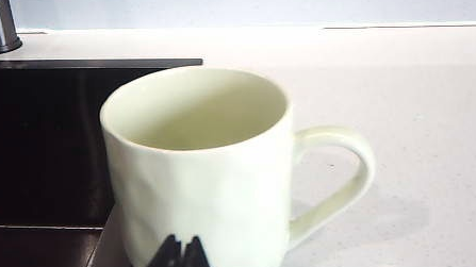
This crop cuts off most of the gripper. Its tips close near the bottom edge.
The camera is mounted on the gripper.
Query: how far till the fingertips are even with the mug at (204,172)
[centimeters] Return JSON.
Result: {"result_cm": 7.9}
